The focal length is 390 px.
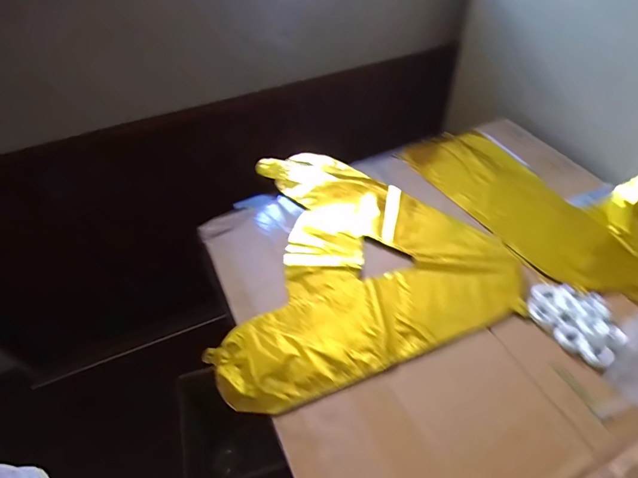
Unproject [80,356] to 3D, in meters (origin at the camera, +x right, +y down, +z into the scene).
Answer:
(-0.786, 0.387, 1.283)

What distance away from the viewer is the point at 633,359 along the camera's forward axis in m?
0.40

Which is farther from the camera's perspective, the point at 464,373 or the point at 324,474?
the point at 464,373

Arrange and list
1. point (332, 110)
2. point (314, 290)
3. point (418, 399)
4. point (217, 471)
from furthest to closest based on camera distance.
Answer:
1. point (332, 110)
2. point (217, 471)
3. point (314, 290)
4. point (418, 399)

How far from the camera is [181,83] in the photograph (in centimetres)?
73.1

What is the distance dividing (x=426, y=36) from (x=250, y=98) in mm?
624

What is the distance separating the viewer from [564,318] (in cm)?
42.8

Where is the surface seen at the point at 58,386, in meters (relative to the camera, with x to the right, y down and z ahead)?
(-0.879, 0.500, 1.317)

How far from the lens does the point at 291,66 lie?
3.289 feet

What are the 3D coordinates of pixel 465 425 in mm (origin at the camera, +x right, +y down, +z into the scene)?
(138, 176, 367)

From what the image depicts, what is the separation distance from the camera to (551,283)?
18.30 inches

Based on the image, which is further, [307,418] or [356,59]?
[356,59]

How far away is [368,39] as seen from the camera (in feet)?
3.65

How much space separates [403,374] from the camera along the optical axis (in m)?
0.40

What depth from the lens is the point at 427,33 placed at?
1.17m

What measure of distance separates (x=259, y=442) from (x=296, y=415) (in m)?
0.62

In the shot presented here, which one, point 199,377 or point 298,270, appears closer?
point 298,270

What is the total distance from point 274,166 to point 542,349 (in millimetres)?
446

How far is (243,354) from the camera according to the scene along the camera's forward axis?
0.43 metres

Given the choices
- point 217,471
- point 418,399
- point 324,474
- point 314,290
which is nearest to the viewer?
point 324,474

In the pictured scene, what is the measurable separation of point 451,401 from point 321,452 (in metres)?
0.13

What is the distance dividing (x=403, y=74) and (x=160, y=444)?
1583mm

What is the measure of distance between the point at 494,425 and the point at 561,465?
6.0 cm
